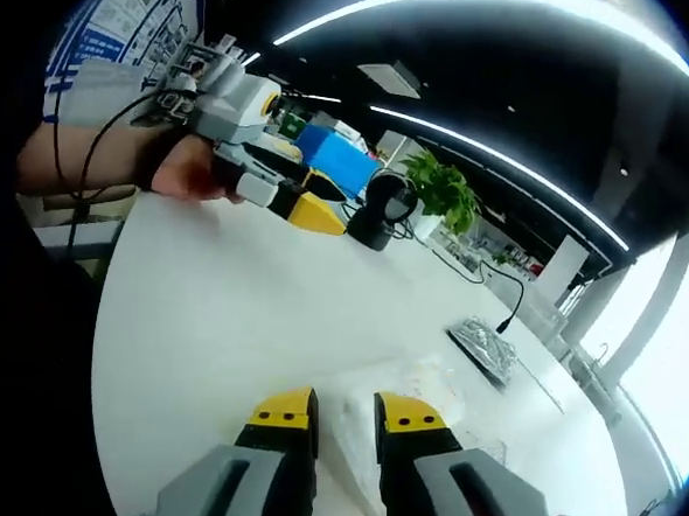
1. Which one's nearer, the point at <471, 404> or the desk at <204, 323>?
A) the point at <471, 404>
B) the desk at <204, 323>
B
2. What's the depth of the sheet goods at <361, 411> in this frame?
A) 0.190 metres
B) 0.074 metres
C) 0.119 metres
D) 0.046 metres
C
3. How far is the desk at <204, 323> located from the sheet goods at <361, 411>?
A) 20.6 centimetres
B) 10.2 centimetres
B
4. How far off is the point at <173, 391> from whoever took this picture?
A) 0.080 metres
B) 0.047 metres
A
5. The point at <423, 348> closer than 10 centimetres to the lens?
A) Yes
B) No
B
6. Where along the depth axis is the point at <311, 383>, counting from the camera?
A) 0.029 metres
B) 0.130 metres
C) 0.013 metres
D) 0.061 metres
B
